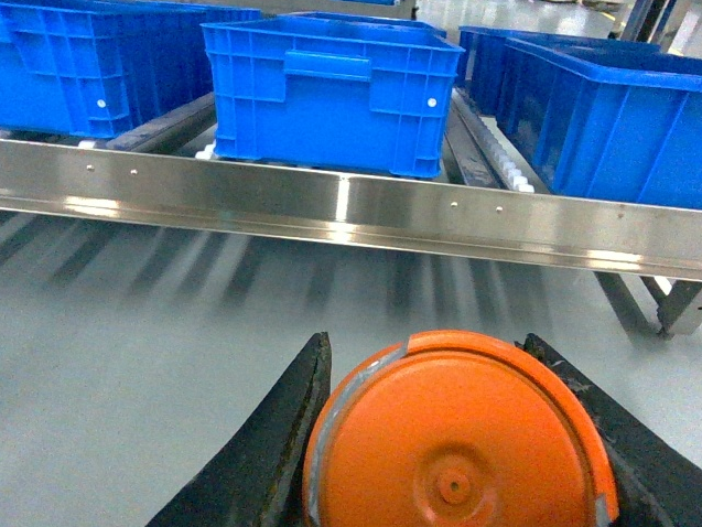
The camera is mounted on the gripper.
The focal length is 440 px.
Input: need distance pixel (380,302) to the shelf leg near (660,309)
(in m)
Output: 0.589
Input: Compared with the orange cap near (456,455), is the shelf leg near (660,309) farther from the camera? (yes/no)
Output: yes
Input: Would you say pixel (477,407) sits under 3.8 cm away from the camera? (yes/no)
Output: no
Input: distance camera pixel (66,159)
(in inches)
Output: 22.2
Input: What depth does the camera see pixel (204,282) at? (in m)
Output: 0.927
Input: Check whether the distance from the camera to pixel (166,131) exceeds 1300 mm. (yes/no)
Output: no
